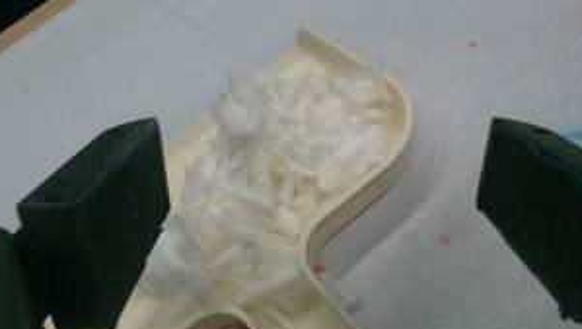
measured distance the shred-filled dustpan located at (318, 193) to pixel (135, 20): 22.6 cm.
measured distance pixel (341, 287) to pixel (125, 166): 8.8 cm.
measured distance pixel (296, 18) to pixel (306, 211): 13.8 cm.
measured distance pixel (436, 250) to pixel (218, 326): 8.0 cm.
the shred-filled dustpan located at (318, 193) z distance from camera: 15.9 cm.
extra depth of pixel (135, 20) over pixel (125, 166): 22.3 cm.
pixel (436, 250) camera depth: 14.2 cm.
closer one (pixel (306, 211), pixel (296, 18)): Pixel (306, 211).
